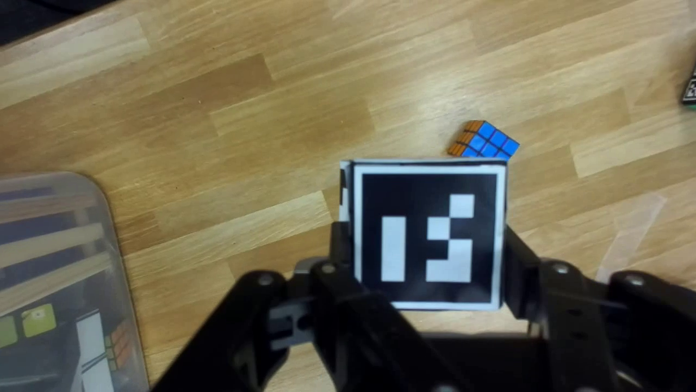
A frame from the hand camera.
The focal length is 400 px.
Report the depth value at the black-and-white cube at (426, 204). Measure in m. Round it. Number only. 0.15
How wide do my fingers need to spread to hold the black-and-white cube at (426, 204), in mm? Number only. 55
